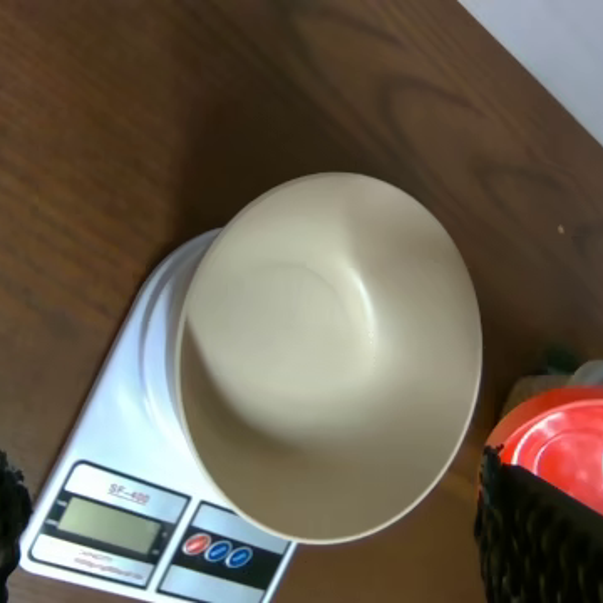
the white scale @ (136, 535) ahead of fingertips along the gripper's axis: 134 mm
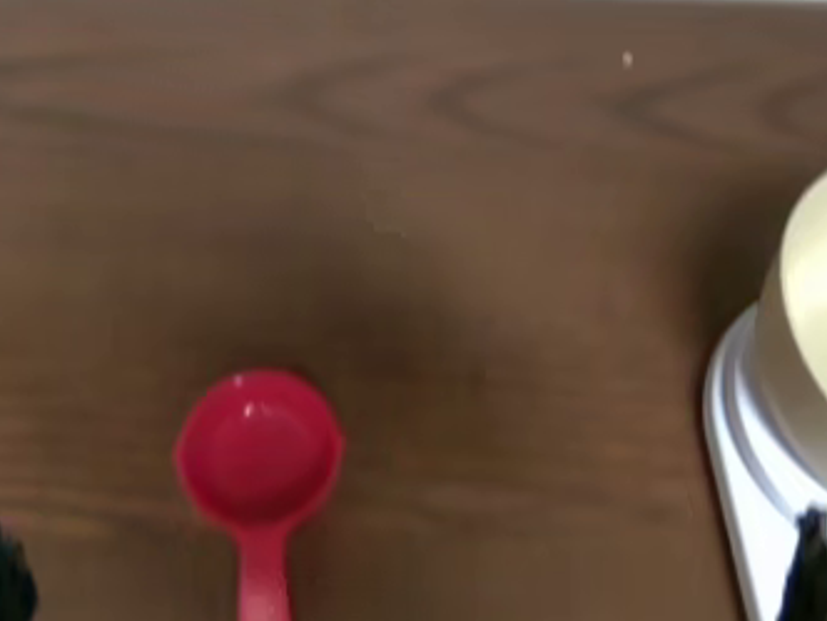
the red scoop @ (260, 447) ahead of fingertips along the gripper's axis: 205 mm
